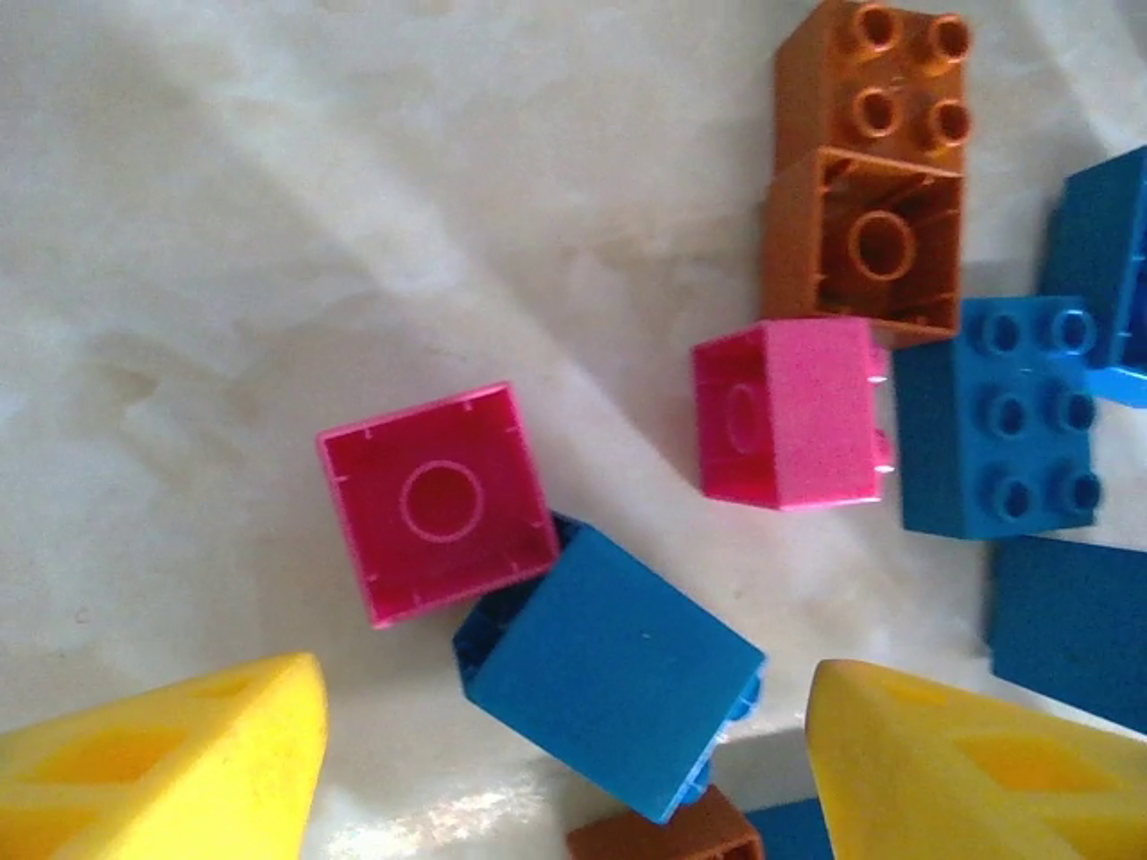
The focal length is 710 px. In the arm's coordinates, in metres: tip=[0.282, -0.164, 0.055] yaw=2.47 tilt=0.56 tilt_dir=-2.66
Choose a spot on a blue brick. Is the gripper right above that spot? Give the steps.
Blue brick: pixel (592, 658)
Spot straight below the gripper: (547, 668)
Error right in the picture ~ 0.007 m
Error up in the picture ~ 0.001 m
Picture right, in the arm's axes = (cos(yaw), sin(yaw)) = (cos(2.47), sin(2.47)) = (-0.783, 0.622)
Picture up, in the arm's axes = (-sin(yaw), cos(yaw)) = (-0.622, -0.783)
Move = error right * picture right + error up * picture up = 0.007 * (-0.783, 0.622) + 0.001 * (-0.622, -0.783) = (-0.006, 0.004) m
Target = tip + move = (0.282, -0.164) + (-0.006, 0.004) = (0.276, -0.160) m
Length of the move = sqrt((-0.006)**2 + 0.004**2) = 0.007 m
Lined up (within 0.02 m)? 0.007 < 0.02, so yes
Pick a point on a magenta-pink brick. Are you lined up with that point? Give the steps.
Magenta-pink brick: pixel (785, 386)
Spot straight below the gripper: (547, 668)
Error right in the picture ~ 0.039 m
Error up in the picture ~ 0.044 m
Picture right, in the arm's axes = (cos(yaw), sin(yaw)) = (cos(2.47), sin(2.47)) = (-0.783, 0.622)
Picture up, in the arm's axes = (-sin(yaw), cos(yaw)) = (-0.622, -0.783)
Move = error right * picture right + error up * picture up = 0.039 * (-0.783, 0.622) + 0.044 * (-0.622, -0.783) = (-0.058, -0.010) m
Target = tip + move = (0.282, -0.164) + (-0.058, -0.010) = (0.224, -0.174) m
Length of the move = sqrt((-0.058)**2 + (-0.010)**2) = 0.059 m
Lined up (within 0.02 m)? 0.059 >= 0.02, so no
